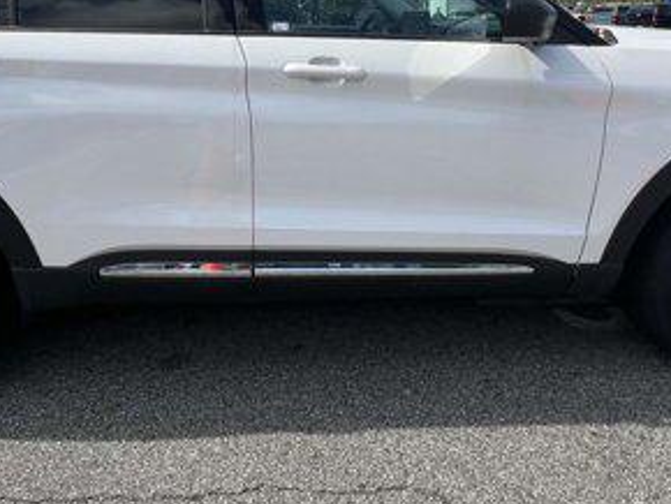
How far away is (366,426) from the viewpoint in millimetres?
2659

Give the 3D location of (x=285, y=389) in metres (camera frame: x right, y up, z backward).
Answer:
(-0.20, -0.50, -2.85)

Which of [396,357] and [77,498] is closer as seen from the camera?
[77,498]

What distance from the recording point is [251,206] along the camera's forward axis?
8.35 feet

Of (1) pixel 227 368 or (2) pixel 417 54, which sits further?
(1) pixel 227 368

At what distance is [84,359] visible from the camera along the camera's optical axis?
2.99 m

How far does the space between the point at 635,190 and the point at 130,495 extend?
78.8 inches

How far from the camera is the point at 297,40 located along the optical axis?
245 cm

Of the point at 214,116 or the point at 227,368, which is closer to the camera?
the point at 214,116

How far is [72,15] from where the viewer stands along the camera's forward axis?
7.78 feet

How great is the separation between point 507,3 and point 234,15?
0.93 meters

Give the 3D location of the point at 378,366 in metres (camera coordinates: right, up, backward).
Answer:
(0.15, -0.43, -3.04)

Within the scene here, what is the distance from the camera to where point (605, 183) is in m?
2.74

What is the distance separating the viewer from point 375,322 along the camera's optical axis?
3.39 meters

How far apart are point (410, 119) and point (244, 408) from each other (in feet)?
3.91

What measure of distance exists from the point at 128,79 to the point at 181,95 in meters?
0.19

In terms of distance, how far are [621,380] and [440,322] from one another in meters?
0.75

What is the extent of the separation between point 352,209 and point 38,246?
1.12 m

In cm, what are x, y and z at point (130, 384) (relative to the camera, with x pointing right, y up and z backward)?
(-79, -50, -283)

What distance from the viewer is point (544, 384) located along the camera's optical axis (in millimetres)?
2973

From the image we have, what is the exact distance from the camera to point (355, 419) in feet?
8.84
